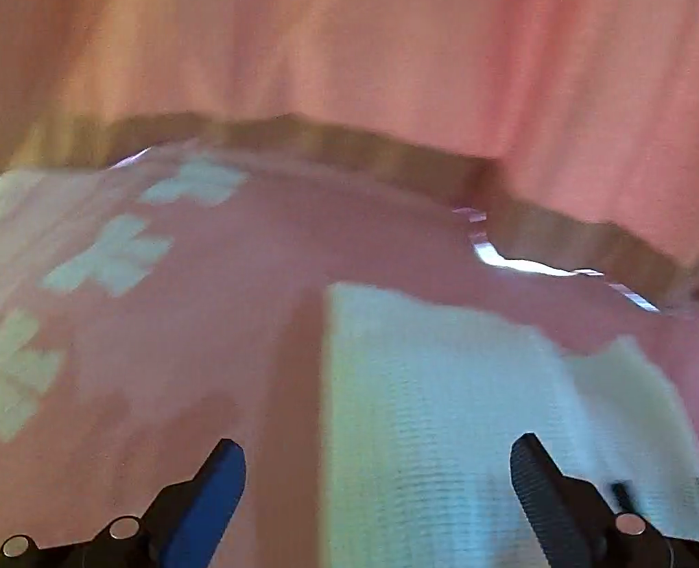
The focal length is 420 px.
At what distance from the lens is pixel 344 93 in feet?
1.296

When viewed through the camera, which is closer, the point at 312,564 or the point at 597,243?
the point at 312,564

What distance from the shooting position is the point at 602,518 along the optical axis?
0.206 ft

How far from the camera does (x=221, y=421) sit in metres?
0.232

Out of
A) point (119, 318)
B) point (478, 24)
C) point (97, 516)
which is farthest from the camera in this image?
point (478, 24)

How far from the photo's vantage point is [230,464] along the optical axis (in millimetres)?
96

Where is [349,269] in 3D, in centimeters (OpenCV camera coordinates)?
(0.0, -1.2, 36.2)

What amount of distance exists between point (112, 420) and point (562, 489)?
237 mm

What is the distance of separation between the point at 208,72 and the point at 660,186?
0.481 metres

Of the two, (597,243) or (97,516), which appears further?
(597,243)

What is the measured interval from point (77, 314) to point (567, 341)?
0.411m

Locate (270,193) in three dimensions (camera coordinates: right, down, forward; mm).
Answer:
(-83, -96, 432)

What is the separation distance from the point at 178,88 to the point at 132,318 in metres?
0.244

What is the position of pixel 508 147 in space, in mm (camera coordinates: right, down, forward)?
(159, -142, 394)

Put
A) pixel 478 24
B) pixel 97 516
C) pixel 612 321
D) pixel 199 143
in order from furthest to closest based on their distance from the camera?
pixel 199 143 > pixel 612 321 > pixel 478 24 > pixel 97 516

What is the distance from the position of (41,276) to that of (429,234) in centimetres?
37.4

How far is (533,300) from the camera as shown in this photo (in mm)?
383

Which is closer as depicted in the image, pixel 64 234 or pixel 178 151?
pixel 64 234

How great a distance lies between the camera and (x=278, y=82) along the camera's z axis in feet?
1.279

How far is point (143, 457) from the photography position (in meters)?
0.201

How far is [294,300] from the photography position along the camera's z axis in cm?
32.4

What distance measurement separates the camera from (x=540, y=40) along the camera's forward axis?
1.043 feet

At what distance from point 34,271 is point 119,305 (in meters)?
0.108
